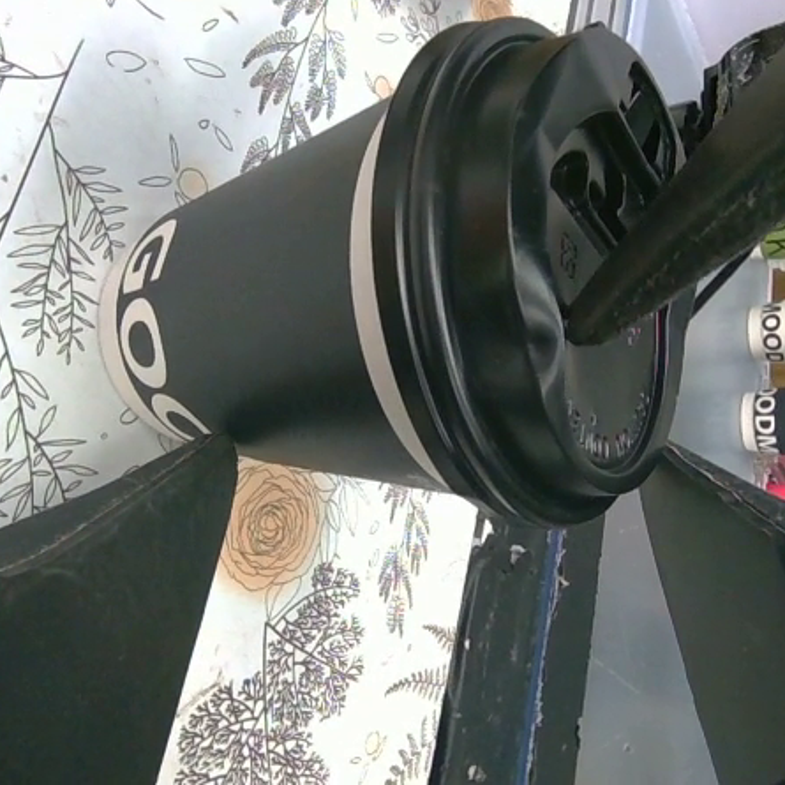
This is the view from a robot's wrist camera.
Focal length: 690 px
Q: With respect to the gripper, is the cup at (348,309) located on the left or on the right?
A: Left
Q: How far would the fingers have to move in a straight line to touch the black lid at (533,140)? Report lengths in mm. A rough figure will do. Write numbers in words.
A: Seventy-four millimetres
